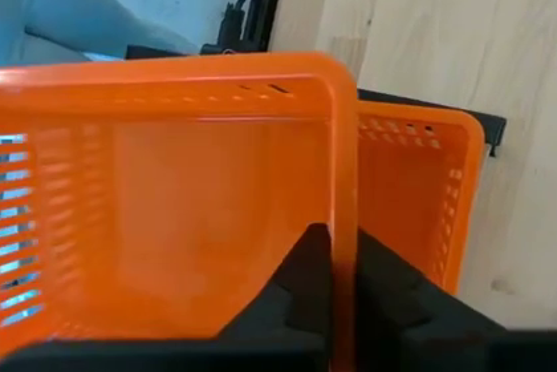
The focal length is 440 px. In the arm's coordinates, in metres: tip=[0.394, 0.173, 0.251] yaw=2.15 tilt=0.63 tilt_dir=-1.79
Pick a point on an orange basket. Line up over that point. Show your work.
Orange basket: at (100, 191)
Spot straight below the gripper: (453, 219)
Offset right in the picture ≈ -0.144 m
Offset up in the picture ≈ 0.018 m
Picture right, in the arm's axes = (cos(yaw), sin(yaw)) = (cos(2.15), sin(2.15)) = (-0.547, 0.837)
Picture up, in the arm's axes = (-sin(yaw), cos(yaw)) = (-0.837, -0.547)
Move = offset right * picture right + offset up * picture up = -0.144 * (-0.547, 0.837) + 0.018 * (-0.837, -0.547) = (0.064, -0.130) m
Goal = tip + move = (0.394, 0.173) + (0.064, -0.130) = (0.458, 0.043) m
Length of the move = sqrt(0.064^2 + (-0.130)^2) = 0.145 m
Lined up before moving (within 0.02 m)? 0.145 >= 0.02, so no
